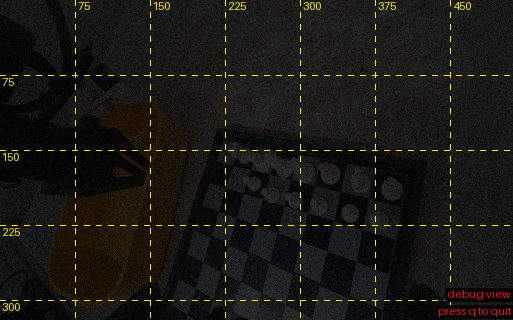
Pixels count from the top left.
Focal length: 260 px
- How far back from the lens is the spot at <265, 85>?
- About 0.360 m
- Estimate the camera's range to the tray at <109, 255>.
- About 0.419 m
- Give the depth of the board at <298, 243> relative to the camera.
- About 0.256 m
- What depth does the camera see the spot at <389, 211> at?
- About 0.220 m
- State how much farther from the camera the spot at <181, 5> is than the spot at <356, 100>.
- About 0.241 m
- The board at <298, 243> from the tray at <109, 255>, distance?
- About 0.315 m
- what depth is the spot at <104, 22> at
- About 0.672 m
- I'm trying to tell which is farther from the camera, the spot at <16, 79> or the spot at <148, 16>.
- The spot at <148, 16>
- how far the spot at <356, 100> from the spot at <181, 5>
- About 0.424 m
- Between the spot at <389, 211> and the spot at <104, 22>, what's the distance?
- About 0.761 m
